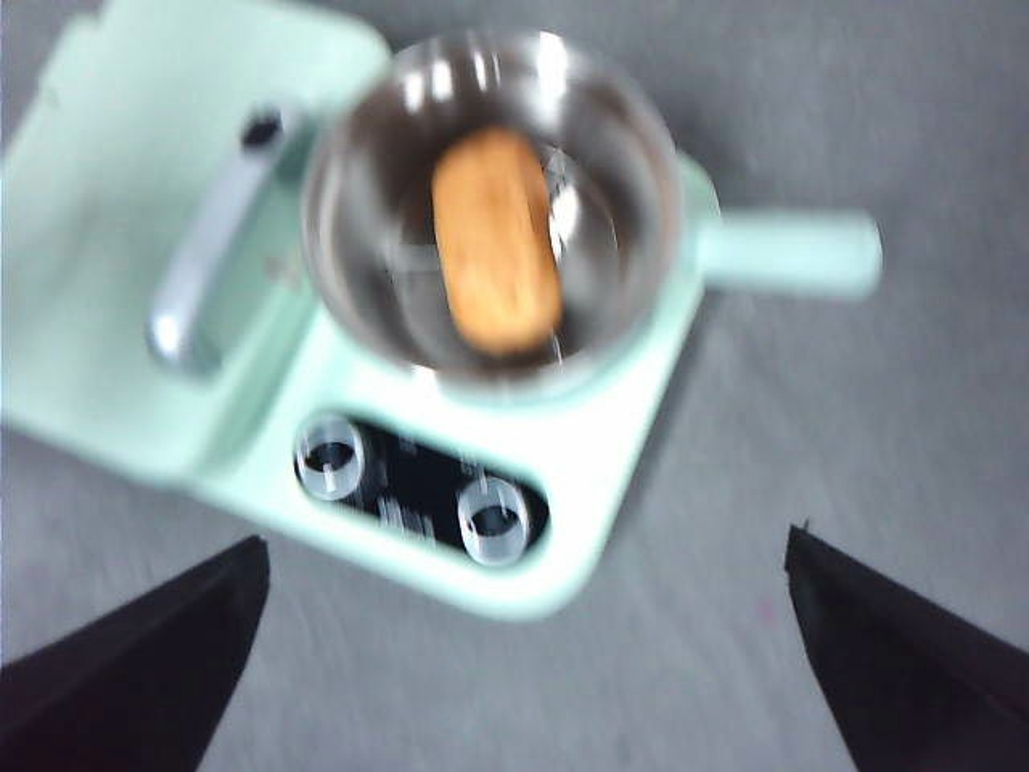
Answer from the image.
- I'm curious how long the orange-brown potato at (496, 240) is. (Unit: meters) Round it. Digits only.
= 0.10
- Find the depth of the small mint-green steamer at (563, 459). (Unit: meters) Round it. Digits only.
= 0.36
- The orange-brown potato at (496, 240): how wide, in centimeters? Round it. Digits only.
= 5
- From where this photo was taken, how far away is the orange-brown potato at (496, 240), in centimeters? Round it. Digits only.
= 29
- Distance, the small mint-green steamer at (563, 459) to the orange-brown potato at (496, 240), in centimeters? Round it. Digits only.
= 12
